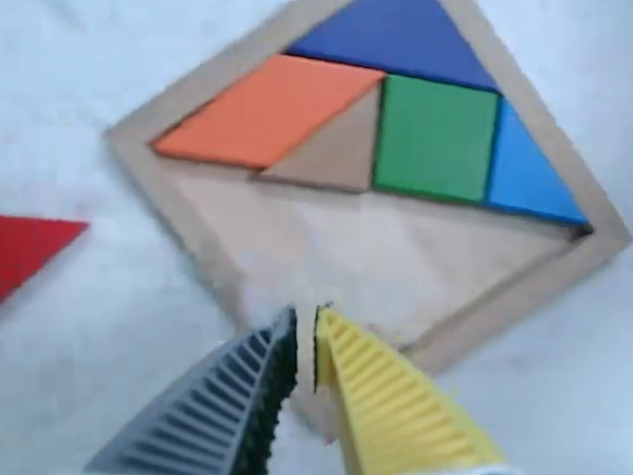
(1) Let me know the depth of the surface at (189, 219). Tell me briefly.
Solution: 168 mm or so.
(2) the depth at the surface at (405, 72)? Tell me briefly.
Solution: It's roughly 168 mm from the lens.
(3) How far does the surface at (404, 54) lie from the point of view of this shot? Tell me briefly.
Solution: Looks like 167 mm.
